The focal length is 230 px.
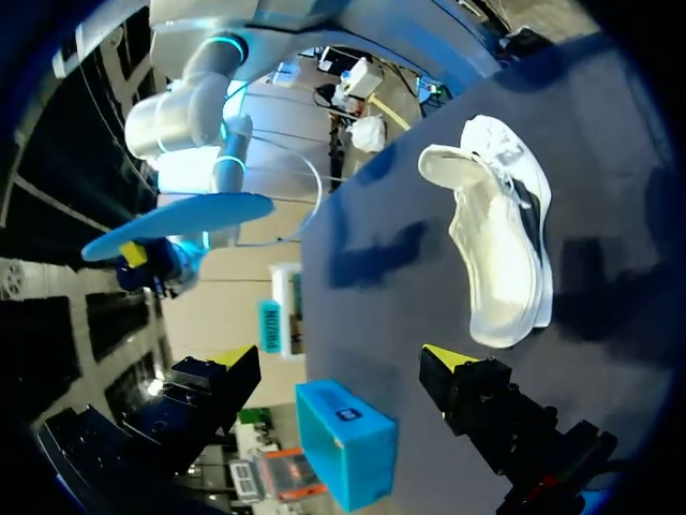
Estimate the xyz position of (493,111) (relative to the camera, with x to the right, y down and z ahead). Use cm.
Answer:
(23.5, -23.3, 23.0)

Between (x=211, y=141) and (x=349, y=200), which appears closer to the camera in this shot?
(x=211, y=141)

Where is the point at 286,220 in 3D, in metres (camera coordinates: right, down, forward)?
(-0.547, -0.424, 2.205)

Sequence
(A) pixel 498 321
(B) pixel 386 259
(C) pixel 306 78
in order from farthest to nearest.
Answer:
(C) pixel 306 78 > (B) pixel 386 259 > (A) pixel 498 321

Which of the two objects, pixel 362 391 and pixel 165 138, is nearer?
pixel 165 138

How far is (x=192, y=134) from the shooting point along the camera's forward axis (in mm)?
259

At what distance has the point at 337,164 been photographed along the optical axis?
2431mm

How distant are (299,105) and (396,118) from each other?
1366 millimetres

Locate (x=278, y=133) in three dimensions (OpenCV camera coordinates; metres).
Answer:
(-0.695, -1.423, 2.142)

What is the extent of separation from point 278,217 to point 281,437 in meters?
5.846

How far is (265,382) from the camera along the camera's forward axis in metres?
2.292

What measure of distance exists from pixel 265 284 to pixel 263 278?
3.12 inches

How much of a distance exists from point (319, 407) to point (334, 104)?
8.522ft

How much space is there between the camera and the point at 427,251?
1.255 ft

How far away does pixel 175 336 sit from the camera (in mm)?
1809

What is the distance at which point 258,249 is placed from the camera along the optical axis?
2147mm

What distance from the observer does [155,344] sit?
15.273 feet

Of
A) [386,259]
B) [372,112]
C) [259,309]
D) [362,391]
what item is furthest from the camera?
[372,112]

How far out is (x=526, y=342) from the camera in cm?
20.5

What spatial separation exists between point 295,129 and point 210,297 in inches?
80.32

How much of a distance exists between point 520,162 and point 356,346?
0.559m

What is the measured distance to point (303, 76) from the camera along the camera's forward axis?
6.717 ft
